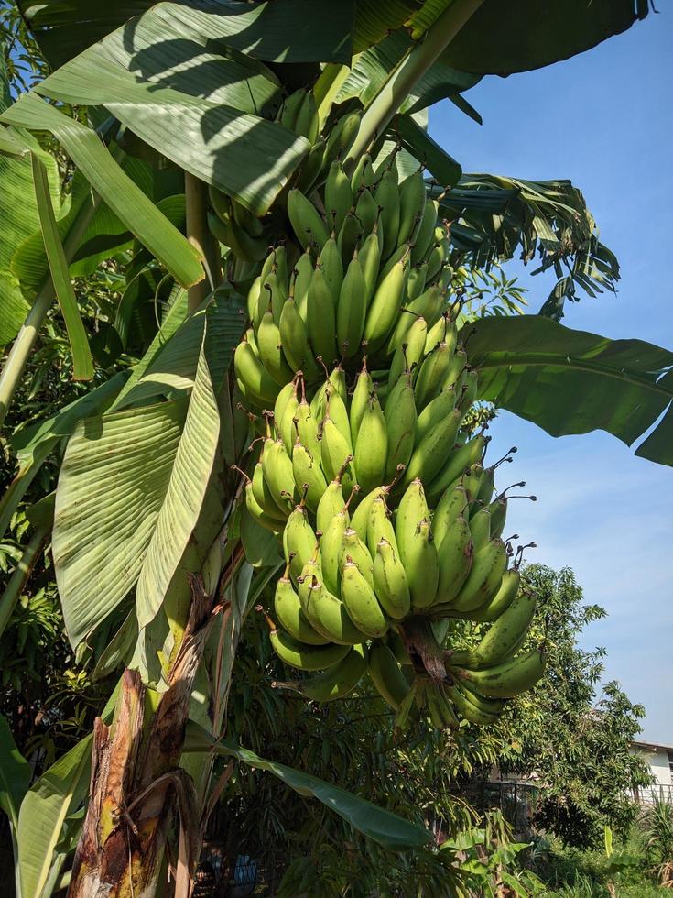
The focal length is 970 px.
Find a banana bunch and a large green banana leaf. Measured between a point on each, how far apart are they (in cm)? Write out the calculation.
Banana bunch: pixel (374, 454), depth ≈ 112.6 cm
Large green banana leaf: pixel (141, 477), depth ≈ 133.7 cm
Difference across the image ≈ 31.6 cm
Depth difference = 133.7 − 112.6 = 21.1 cm
Distance = √(difference across the image² + depth difference²) = √(31.6² + 21.1²) = 38.0 cm
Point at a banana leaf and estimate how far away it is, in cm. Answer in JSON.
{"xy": [323, 793], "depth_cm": 137.6}
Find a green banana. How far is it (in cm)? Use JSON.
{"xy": [400, 425], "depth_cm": 114.2}
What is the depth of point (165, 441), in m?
1.344
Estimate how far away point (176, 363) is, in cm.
135.3
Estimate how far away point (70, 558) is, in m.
1.275
